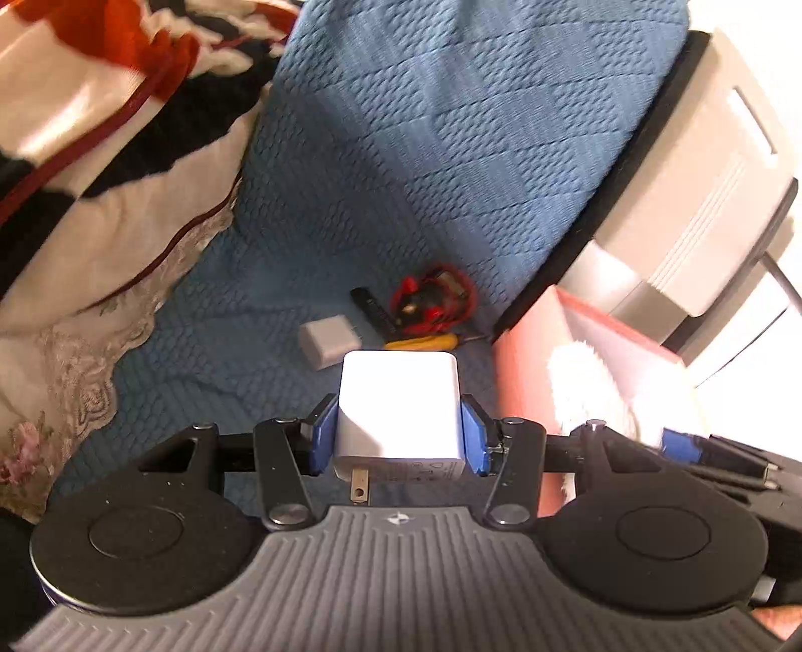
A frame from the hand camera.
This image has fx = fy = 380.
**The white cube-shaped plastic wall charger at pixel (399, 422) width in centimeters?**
~4 centimetres

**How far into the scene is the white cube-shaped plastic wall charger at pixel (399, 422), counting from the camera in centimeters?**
~13 centimetres

